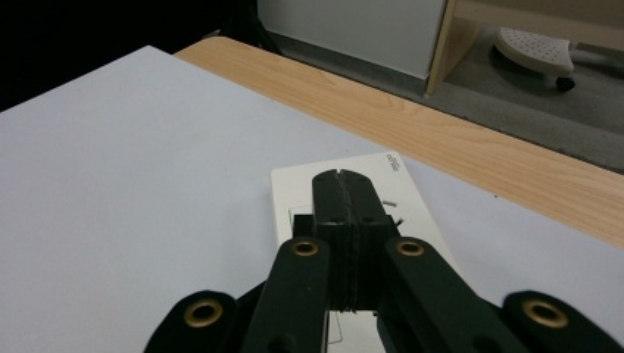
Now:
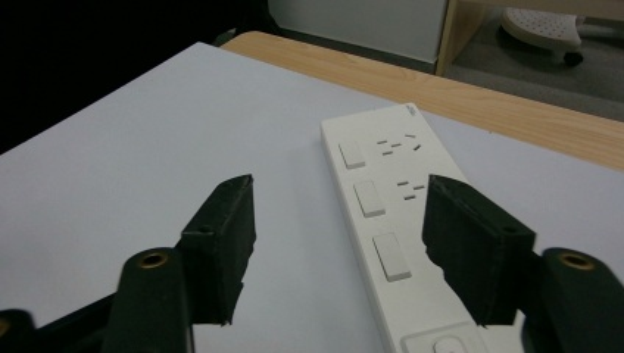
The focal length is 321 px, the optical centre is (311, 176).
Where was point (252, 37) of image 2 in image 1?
[217, 43]
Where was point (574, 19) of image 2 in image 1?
[567, 44]
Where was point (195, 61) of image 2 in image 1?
[138, 69]
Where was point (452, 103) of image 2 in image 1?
[446, 146]
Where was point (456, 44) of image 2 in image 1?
[449, 61]
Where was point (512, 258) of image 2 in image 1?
on the gripper
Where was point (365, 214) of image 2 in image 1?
hidden
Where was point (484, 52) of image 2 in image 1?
[477, 70]
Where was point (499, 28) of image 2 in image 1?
[492, 48]
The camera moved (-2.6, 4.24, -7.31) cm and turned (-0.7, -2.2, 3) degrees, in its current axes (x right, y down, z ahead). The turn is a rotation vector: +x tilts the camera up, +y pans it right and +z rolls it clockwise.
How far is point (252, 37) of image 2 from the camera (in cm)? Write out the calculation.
In image 1: (217, 43)
Lens distortion: small
With the camera's turn undone = (217, 43) rotated by (0.7, 2.2, -3) degrees = (223, 45)
Shift in x = 223 - 252 = -29 px
Pixels from centre = 223 - 311 = -88 px
Depth = (focal length * move right - pixels from centre * move ahead) / shift = (321 * (-2.6) - (-88) * (-7.31)) / (-29) = (-834.6 - 643.28) / (-29) = -1477.88 / (-29) = 51.0 cm
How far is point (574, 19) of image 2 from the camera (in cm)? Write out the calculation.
In image 1: (567, 44)
Lens distortion: small
With the camera's turn undone = (567, 44) rotated by (0.7, 2.2, -3) degrees = (582, 21)
Shift in x = 582 - 574 = 8 px, too small to triangulate
Depth: about 138.8 cm
